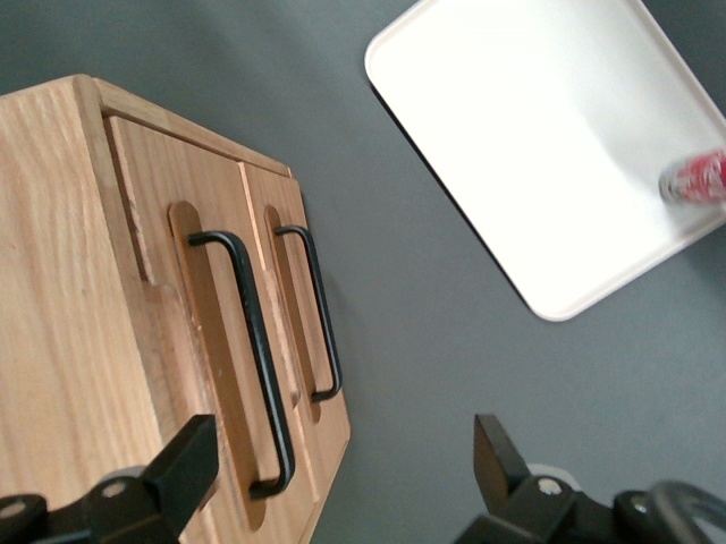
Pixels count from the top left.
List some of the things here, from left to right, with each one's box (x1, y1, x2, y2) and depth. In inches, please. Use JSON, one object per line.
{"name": "wooden cabinet", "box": [0, 76, 349, 543], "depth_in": 9.3}
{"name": "white tray", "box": [365, 0, 726, 321], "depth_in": 18.9}
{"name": "red soda can", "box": [659, 148, 726, 204], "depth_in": 15.6}

